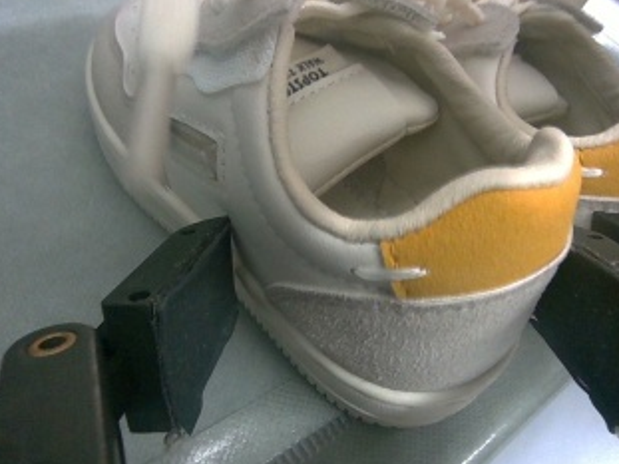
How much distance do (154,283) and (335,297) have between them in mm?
30

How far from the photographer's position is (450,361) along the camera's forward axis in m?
0.087

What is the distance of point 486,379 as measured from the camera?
0.087m

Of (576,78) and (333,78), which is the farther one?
(576,78)

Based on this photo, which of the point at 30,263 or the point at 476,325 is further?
the point at 30,263

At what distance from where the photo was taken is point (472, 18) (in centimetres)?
9.6

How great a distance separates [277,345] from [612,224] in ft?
0.269

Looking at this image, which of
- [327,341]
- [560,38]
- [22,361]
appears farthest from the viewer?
[560,38]

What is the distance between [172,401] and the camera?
2.68 inches

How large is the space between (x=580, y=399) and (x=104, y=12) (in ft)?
0.747

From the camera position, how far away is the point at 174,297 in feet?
0.225

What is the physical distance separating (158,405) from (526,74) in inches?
5.12

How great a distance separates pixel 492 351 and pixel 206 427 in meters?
0.067

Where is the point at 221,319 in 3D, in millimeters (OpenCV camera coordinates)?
(-17, 17, 87)

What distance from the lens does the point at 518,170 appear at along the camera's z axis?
0.202 feet

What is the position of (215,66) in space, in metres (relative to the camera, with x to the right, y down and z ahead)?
(-0.017, -0.030, 0.080)

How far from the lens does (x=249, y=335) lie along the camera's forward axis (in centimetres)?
11.4

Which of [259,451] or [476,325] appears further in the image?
[259,451]

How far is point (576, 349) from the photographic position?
0.076 metres

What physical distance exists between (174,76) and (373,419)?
88 millimetres

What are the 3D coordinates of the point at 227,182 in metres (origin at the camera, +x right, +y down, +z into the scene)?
(-0.016, -0.010, 0.087)

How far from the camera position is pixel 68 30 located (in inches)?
6.96

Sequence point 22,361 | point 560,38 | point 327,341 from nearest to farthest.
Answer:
point 22,361 → point 327,341 → point 560,38
